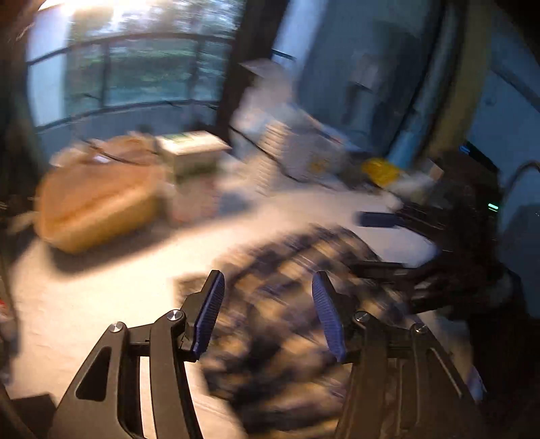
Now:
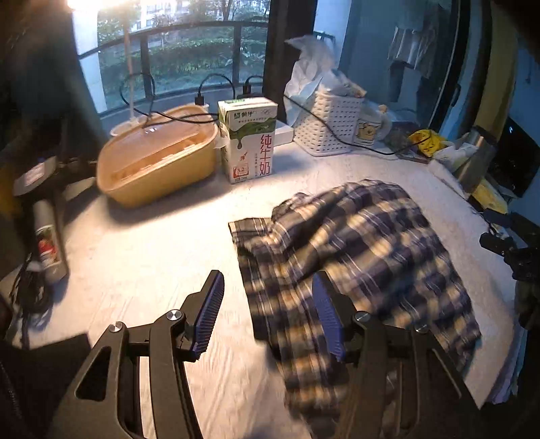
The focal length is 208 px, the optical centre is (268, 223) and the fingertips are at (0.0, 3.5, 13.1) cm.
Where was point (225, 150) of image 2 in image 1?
[170, 195]
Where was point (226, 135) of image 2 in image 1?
[171, 180]
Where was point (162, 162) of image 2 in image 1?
[103, 208]
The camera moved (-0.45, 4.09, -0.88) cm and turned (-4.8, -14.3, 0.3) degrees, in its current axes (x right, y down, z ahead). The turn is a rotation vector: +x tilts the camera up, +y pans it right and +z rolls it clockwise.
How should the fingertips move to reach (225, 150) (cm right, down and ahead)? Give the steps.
Same point in image 1: (170, 195)
Lens distortion: too large to triangulate
Estimated depth ≈ 25.7 cm
Right of the camera ≈ -5.6 cm
Down from the camera ≈ -9.6 cm
From the fingertips = (right, down, depth) - fingertips = (-5.6, -9.6, 25.7) - (0.0, 3.5, 13.1) = (-5.6, -13.1, 12.6) cm
If I closed now, would that point be between the fingertips? no
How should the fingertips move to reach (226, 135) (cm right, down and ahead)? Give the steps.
Same point in image 1: (171, 180)
Lens distortion: too large to triangulate
Estimated depth ≈ 24.0 cm
Right of the camera ≈ -5.2 cm
Down from the camera ≈ -10.9 cm
From the fingertips = (right, down, depth) - fingertips = (-5.2, -10.9, 24.0) - (0.0, 3.5, 13.1) = (-5.2, -14.4, 10.9) cm
If I closed now, would that point be between the fingertips? no
